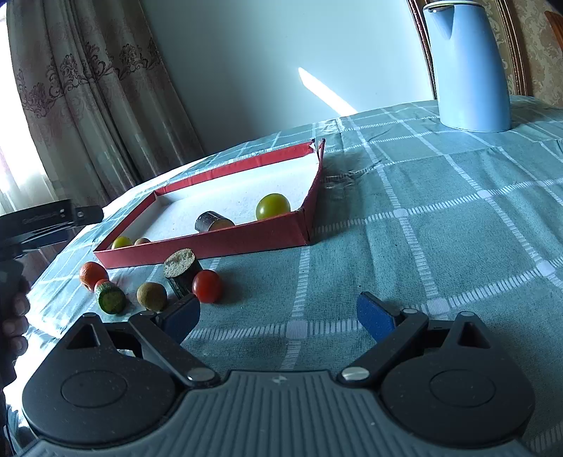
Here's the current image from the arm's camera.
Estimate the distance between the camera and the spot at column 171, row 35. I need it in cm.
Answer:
approximately 102.0 cm
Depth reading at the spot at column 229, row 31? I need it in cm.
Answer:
approximately 94.5 cm
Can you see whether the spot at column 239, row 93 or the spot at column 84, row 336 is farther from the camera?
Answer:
the spot at column 239, row 93
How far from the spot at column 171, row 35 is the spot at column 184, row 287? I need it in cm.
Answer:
approximately 145.4 cm
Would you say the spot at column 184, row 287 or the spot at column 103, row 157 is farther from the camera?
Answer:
the spot at column 103, row 157
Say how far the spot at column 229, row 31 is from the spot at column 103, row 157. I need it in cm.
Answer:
approximately 80.0 cm
